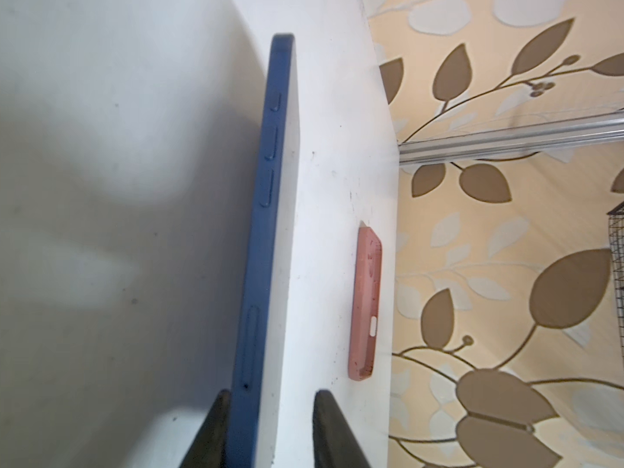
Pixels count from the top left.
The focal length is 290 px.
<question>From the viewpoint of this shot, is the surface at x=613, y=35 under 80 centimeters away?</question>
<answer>Yep.</answer>
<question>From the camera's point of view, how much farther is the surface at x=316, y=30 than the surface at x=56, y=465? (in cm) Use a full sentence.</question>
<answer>Taking the surface at x=56, y=465 as the reference, the surface at x=316, y=30 is farther away by 15.6 centimeters.</answer>
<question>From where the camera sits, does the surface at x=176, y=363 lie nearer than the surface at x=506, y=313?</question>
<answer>Yep.</answer>
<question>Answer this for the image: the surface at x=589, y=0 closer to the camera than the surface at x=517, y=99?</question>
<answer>Yep.</answer>
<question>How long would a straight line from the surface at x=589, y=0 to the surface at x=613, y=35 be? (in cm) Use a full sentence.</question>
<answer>The distance of the surface at x=589, y=0 from the surface at x=613, y=35 is about 7.6 centimeters.</answer>
